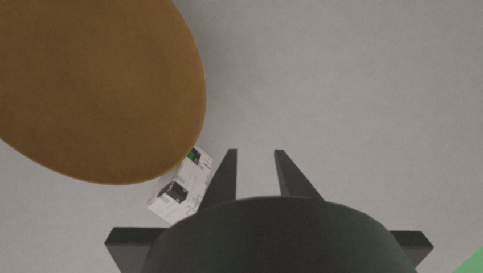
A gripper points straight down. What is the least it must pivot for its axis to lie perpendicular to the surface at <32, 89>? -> 46°
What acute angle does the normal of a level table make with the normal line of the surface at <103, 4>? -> 37°
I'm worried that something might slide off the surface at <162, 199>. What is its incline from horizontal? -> 0°
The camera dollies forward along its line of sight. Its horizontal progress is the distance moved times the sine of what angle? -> 28°
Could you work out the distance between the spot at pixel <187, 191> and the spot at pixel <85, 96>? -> 14.7 centimetres
